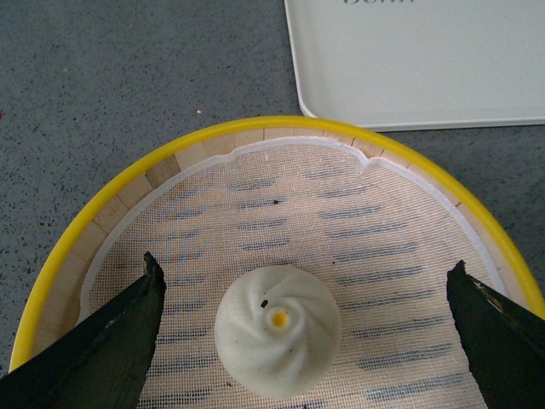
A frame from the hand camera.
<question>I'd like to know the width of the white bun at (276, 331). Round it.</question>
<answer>5 cm.</answer>
